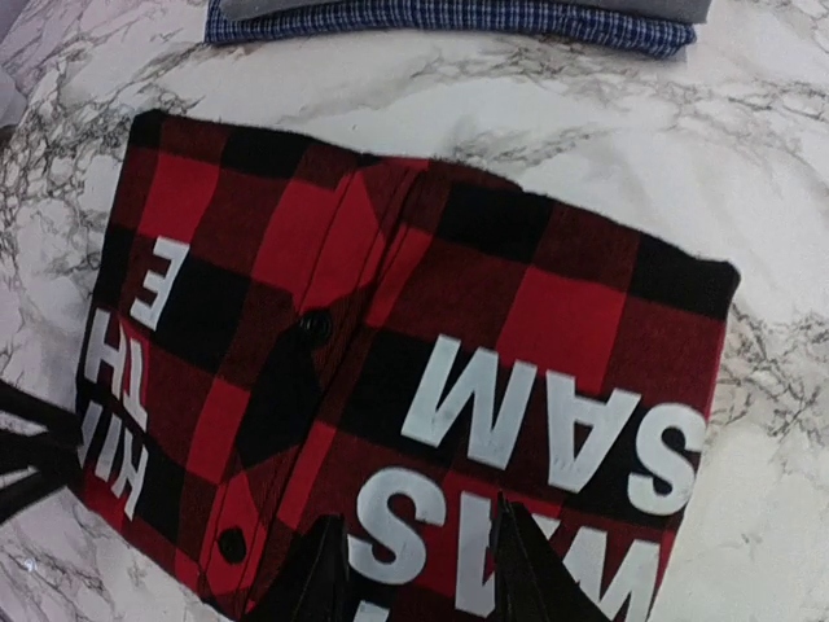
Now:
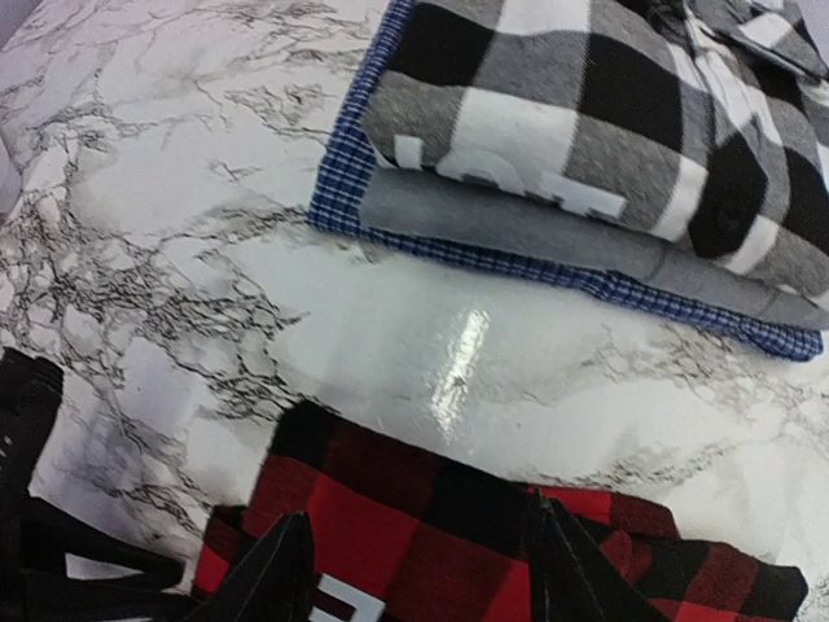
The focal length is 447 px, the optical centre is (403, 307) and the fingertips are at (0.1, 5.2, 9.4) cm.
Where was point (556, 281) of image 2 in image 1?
[377, 19]
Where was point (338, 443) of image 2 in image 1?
[167, 123]
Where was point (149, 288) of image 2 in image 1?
[106, 123]
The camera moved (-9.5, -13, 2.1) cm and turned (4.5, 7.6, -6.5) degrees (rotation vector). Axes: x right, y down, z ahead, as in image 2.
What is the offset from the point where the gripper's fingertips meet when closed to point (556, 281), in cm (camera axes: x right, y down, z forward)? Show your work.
In image 1: (377, 19)
Lens distortion: too large to triangulate
Depth by eye ≈ 19.5 cm
Right of the camera ≈ 6.9 cm
Down from the camera ≈ -1.2 cm
Offset = (right, down, depth) - fingertips = (6.9, -1.2, 19.5) - (0.1, 5.2, 9.4) = (6.8, -6.4, 10.1) cm
Between the fingers? no
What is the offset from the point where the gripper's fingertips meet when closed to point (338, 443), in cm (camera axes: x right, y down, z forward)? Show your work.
In image 1: (167, 123)
Lens distortion: too large to triangulate
Depth by eye ≈ 14.8 cm
Right of the camera ≈ -2.2 cm
Down from the camera ≈ 4.7 cm
Offset = (right, down, depth) - fingertips = (-2.2, 4.7, 14.8) - (0.1, 5.2, 9.4) = (-2.3, -0.5, 5.4) cm
Between the fingers? no
